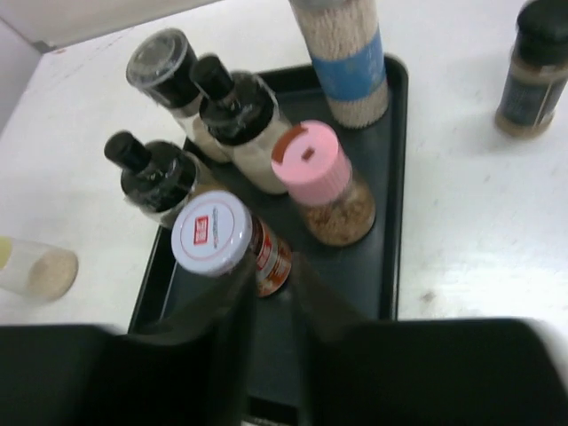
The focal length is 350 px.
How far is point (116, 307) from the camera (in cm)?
37.3
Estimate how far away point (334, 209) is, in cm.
25.5
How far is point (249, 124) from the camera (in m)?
0.263
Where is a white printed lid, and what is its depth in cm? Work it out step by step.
Location: (211, 232)
Edge pixels: (181, 265), (242, 203)
Span in pixels = √((242 - 181)² + (265 - 203)²) = 87 px
Physical span ≈ 6.1 cm
Depth = focal length × physical span / span in pixels = 350 × 6.1 / 87 = 24.5 cm
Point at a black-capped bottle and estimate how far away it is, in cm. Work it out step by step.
Location: (240, 111)
Edge pixels: (220, 143), (275, 99)
Span in pixels = √((275 - 220)² + (143 - 99)²) = 70 px
Physical span ≈ 5.6 cm
Depth = focal length × physical span / span in pixels = 350 × 5.6 / 70 = 28.0 cm
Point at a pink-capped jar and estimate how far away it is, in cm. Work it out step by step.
Location: (332, 195)
Edge pixels: (295, 202), (351, 168)
Span in pixels = √((351 - 295)² + (202 - 168)²) = 66 px
Physical span ≈ 4.5 cm
Depth = focal length × physical span / span in pixels = 350 × 4.5 / 66 = 23.9 cm
